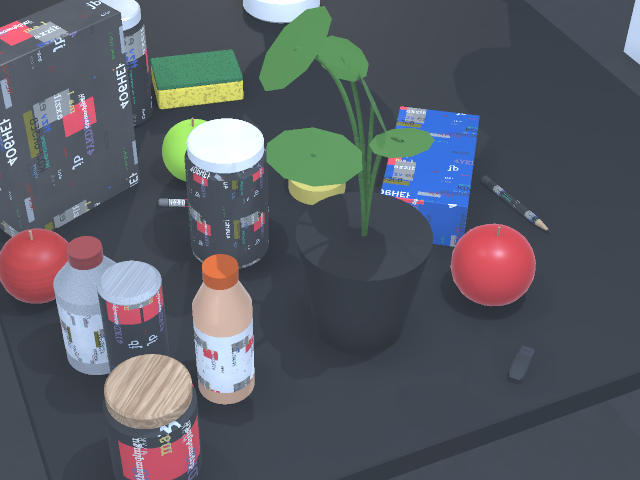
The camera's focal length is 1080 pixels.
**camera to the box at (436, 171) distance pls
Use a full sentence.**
Looking through the camera, the box at (436, 171) is about 1.136 metres away.

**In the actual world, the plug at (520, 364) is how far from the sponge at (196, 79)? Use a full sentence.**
Measured point to point, the plug at (520, 364) and the sponge at (196, 79) are 0.551 metres apart.

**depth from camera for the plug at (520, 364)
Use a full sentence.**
By my estimate, the plug at (520, 364) is 0.994 metres from the camera.

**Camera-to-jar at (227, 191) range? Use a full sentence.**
From the lens, the jar at (227, 191) is about 1.022 metres away.

